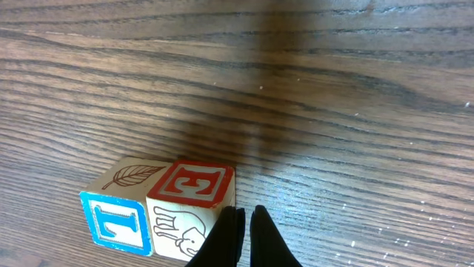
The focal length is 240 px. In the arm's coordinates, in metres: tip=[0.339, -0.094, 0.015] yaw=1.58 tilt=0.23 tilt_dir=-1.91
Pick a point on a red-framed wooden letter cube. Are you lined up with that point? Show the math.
Red-framed wooden letter cube: at (194, 185)
Going straight down, the gripper lands at: (245, 188)
Gap right in the picture ≈ -0.019 m
Gap up in the picture ≈ 0.011 m
Picture right, in the arm's axes = (cos(yaw), sin(yaw)) = (cos(1.58), sin(1.58)) = (-0.009, 1.000)
Picture up, in the arm's axes = (-sin(yaw), cos(yaw)) = (-1.000, -0.009)
Move = gap right × picture right + gap up × picture up = -0.019 × (-0.009, 1.000) + 0.011 × (-1.000, -0.009) = (-0.011, -0.019) m
Goal = tip + move = (0.339, -0.094) + (-0.011, -0.019) = (0.328, -0.113) m
Distance to move = √((-0.011)² + (-0.019)²) = 0.022 m
Lined up (within 0.02 m)? 0.022 ≥ 0.02, so no
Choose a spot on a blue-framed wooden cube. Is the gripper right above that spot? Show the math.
Blue-framed wooden cube: at (118, 227)
Going straight down, the gripper lands at: (245, 188)
Gap right in the picture ≈ -0.049 m
Gap up in the picture ≈ -0.008 m
Picture right, in the arm's axes = (cos(yaw), sin(yaw)) = (cos(1.58), sin(1.58)) = (-0.009, 1.000)
Picture up, in the arm's axes = (-sin(yaw), cos(yaw)) = (-1.000, -0.009)
Move = gap right × picture right + gap up × picture up = -0.049 × (-0.009, 1.000) + (-0.008) × (-1.000, -0.009) = (0.008, -0.049) m
Goal = tip + move = (0.339, -0.094) + (0.008, -0.049) = (0.347, -0.143) m
Distance to move = √(0.008² + (-0.049)²) = 0.050 m
Lined up (within 0.02 m)? 0.050 ≥ 0.02, so no
